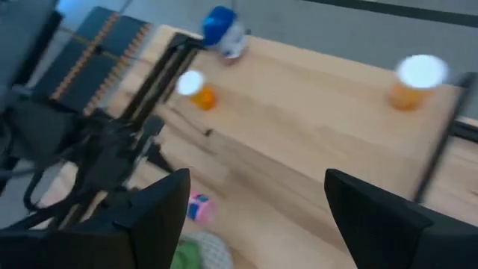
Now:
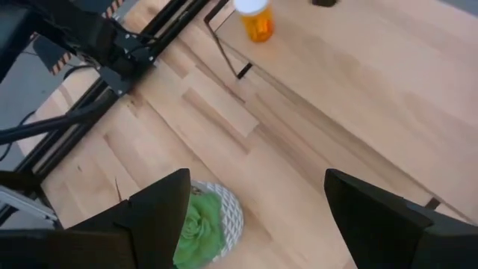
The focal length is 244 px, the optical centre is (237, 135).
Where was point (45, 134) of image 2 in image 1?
[49, 219]
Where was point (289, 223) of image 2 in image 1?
[272, 254]
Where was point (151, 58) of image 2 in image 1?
[132, 134]
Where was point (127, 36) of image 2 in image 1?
[110, 120]
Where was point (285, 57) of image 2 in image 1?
[229, 117]
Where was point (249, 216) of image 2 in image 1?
[236, 255]
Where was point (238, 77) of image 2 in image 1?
[206, 135]
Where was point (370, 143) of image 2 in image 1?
[302, 171]
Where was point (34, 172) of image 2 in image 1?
hidden
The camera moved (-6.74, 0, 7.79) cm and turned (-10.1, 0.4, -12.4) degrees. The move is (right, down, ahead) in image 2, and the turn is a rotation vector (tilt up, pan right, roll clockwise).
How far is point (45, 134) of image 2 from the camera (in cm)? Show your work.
Same point in image 1: (49, 219)
Lens distortion: small
Without the rotation = (49, 219) rotated by (10.1, -0.4, 12.4) degrees = (43, 133)
Shift in x = 43 - 45 = -2 px, too small to triangulate
Depth ≈ 61.2 cm
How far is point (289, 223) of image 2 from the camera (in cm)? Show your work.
Same point in image 1: (272, 254)
Lens distortion: small
Without the rotation = (272, 254) rotated by (10.1, -0.4, 12.4) degrees = (248, 209)
Shift in x = 248 - 289 = -41 px
Pixels from centre = 248 - 237 = 11 px
Depth = (focal length * move right - pixels from centre * move ahead) / shift = (244 * (-6.74) - 11 * 7.79) / (-41) = (-1644.56 - 85.69) / (-41) = -1730.25 / (-41) = 42.2 cm
